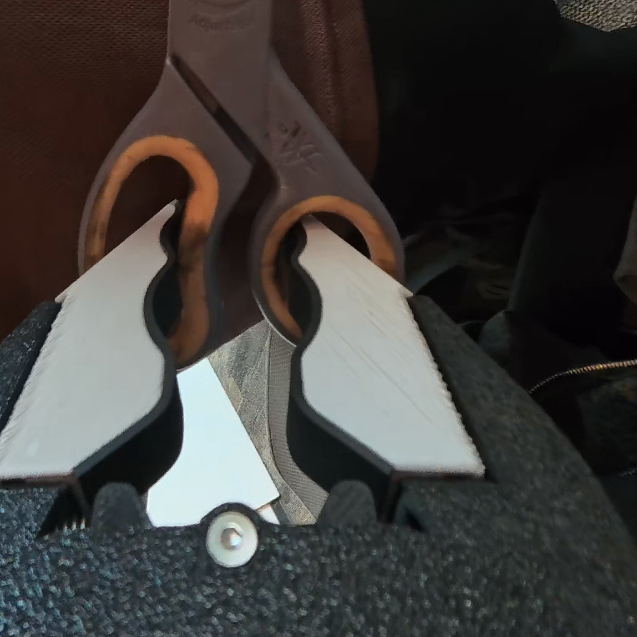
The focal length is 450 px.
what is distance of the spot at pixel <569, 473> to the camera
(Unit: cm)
Estimated at 7.5 centimeters.
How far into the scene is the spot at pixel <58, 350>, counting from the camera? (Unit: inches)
Roughly 3.0 inches.
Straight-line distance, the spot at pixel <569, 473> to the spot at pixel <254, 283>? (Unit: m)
The distance is about 0.075 meters.
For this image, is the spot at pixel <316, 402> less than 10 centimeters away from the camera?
Yes.
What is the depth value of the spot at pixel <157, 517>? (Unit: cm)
Roughly 186.9 centimeters from the viewpoint.
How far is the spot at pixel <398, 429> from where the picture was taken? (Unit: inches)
That's 3.0 inches.
